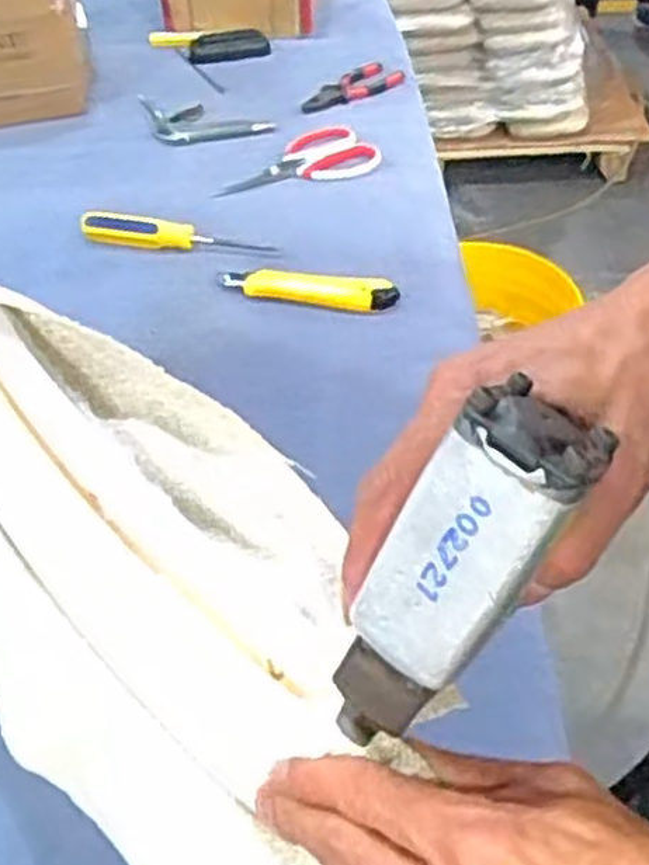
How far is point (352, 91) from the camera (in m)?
1.19
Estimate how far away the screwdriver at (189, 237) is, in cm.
93.5
